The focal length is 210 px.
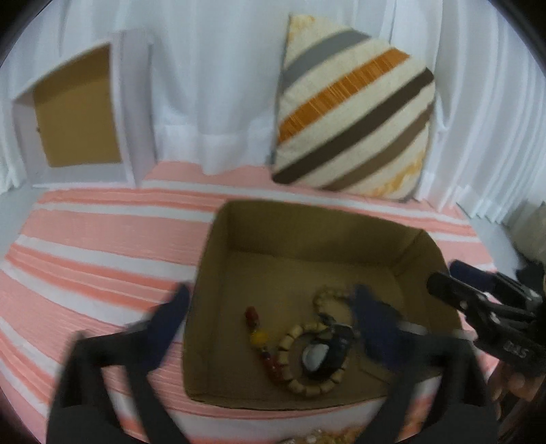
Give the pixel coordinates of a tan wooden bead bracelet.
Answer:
(296, 383)

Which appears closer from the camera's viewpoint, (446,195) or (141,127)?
(141,127)

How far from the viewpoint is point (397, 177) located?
406 mm

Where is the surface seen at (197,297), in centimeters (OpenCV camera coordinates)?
(-5.7, 5.5, 14.9)

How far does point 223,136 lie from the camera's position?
37.1 centimetres

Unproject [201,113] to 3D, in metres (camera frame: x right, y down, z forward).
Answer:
(-0.132, -0.213, 0.346)

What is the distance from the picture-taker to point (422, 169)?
0.436 m

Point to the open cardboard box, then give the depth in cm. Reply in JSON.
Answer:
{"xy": [239, 239], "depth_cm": 26.4}

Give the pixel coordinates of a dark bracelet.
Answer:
(334,345)

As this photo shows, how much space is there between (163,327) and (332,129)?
15.06 inches

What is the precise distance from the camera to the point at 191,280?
9.70 inches

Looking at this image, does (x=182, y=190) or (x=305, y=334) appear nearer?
(x=305, y=334)

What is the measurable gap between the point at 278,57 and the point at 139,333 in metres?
0.446

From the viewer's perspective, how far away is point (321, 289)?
263 millimetres

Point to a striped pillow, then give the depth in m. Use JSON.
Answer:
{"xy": [351, 113], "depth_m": 0.328}

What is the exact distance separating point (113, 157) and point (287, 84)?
42.8cm

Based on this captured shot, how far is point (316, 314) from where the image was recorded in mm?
237

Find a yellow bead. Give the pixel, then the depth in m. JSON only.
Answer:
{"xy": [259, 338], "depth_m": 0.191}

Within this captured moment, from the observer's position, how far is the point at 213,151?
0.384 metres

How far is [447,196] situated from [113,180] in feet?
2.822

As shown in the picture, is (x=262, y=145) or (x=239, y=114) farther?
(x=262, y=145)

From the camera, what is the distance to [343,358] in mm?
152
